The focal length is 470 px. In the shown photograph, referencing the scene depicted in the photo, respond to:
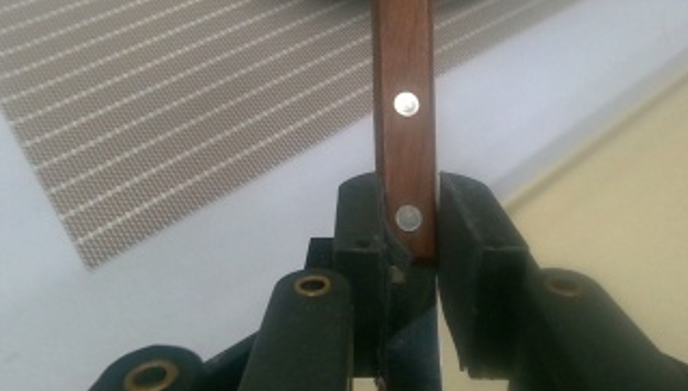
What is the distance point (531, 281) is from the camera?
73 millimetres

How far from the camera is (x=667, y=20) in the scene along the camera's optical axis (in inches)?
10.33

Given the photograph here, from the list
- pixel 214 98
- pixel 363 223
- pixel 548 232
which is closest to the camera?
pixel 363 223

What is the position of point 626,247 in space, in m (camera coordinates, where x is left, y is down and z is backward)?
(-0.121, 0.022, -0.195)

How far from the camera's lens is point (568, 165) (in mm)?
206

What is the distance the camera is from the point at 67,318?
17.1 cm

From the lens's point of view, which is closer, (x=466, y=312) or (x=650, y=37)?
(x=466, y=312)

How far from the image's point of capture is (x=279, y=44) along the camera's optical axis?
23.1cm

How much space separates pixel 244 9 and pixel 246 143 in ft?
0.256

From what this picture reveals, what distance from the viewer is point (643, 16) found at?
0.262m

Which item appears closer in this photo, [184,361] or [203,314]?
[184,361]

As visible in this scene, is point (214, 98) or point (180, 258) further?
point (214, 98)

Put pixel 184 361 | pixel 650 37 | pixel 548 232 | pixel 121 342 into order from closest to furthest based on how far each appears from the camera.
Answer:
pixel 184 361, pixel 121 342, pixel 548 232, pixel 650 37

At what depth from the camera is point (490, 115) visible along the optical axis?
224mm

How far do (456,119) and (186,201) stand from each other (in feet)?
0.414

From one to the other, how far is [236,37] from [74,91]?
0.249 ft

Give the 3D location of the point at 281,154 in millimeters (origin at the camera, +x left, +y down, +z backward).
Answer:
(27, -18, -206)

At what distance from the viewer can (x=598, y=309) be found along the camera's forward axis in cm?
6.6

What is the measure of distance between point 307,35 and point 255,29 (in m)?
0.026

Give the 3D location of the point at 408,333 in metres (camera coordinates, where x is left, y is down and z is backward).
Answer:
(-0.013, 0.027, -0.090)

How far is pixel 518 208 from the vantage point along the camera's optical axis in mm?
197

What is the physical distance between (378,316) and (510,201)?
136 millimetres

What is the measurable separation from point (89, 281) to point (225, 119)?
85mm
